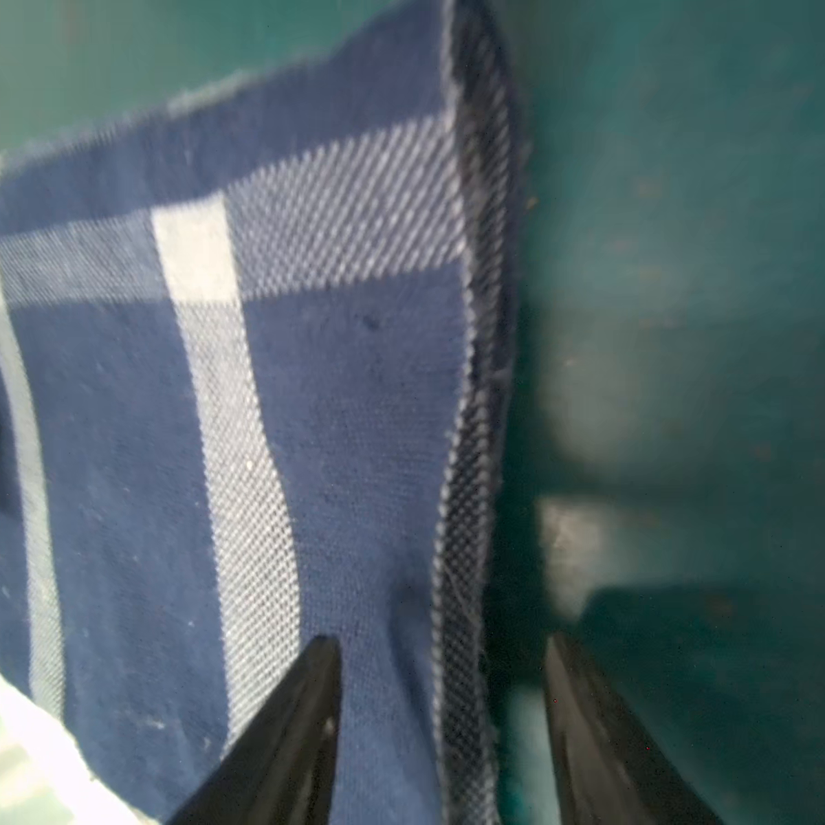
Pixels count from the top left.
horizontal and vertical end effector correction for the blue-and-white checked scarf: left by 5.7cm and up by 6.1cm
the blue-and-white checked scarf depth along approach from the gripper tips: 5.4cm
